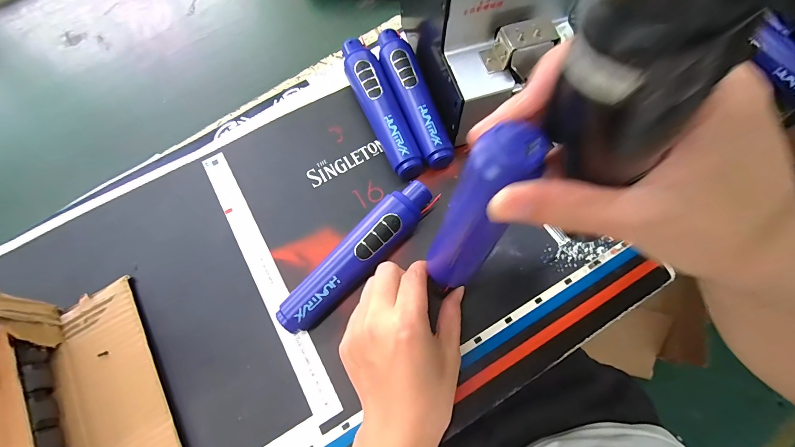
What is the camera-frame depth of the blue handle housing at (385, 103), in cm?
36.8
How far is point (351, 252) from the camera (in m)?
0.291
